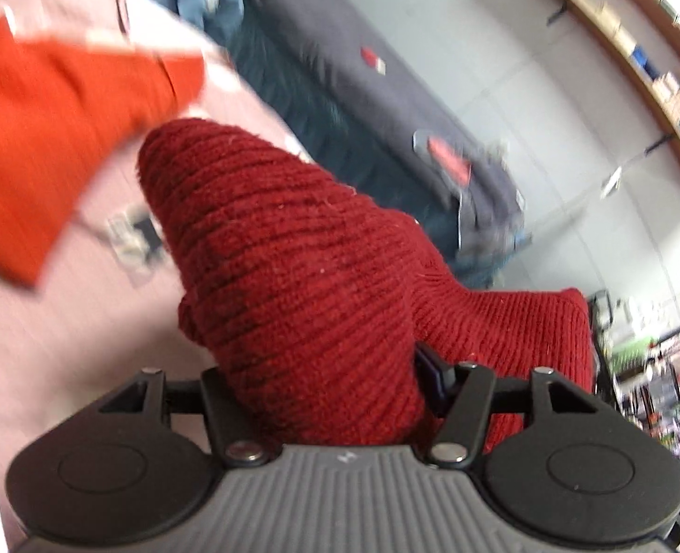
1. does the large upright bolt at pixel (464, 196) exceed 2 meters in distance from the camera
I can't find the large upright bolt in this picture.
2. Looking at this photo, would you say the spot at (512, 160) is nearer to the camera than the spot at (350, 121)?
no
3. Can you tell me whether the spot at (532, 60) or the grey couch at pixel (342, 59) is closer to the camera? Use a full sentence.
Of the spot at (532, 60) and the grey couch at pixel (342, 59), the one in front from the camera's view is the grey couch at pixel (342, 59).
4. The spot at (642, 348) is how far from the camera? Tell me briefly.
The spot at (642, 348) sits 0.847 meters from the camera.
